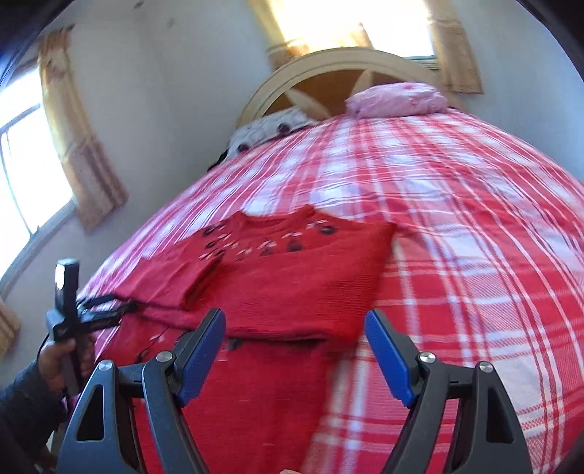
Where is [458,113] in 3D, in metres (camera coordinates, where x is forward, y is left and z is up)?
(0.801, -0.895, 0.752)

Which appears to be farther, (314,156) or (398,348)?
(314,156)

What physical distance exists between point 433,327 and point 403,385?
0.365 ft

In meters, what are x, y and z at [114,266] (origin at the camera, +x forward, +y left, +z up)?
(0.540, 0.571, -0.049)

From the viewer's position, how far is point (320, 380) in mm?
137

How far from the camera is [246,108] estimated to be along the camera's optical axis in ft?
5.103

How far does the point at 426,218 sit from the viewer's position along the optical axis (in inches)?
10.31

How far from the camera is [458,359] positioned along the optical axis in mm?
115

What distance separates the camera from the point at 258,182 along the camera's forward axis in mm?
599

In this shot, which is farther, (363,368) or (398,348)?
(363,368)

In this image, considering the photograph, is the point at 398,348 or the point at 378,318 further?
the point at 378,318

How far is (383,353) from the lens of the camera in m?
0.084

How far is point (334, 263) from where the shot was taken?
9.35 inches

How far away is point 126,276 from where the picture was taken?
0.453m

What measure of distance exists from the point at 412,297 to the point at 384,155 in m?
0.431

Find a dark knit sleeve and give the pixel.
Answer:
(26, 405)

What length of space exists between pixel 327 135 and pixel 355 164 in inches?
19.70

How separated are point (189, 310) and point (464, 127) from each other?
39.18 inches
